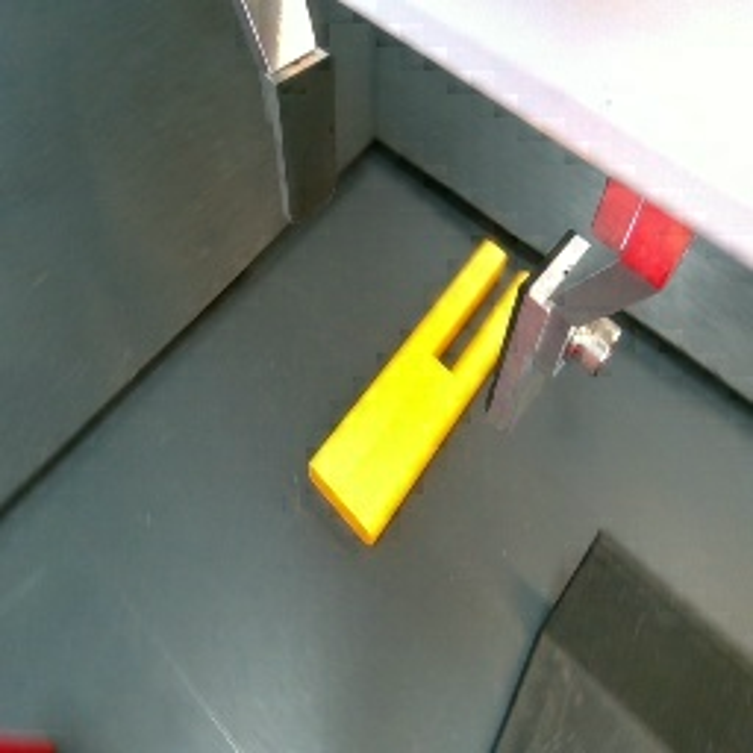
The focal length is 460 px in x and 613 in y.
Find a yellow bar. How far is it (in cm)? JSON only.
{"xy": [366, 466], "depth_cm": 21.0}
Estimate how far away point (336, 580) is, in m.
0.20
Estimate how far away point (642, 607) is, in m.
0.17
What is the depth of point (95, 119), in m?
0.21
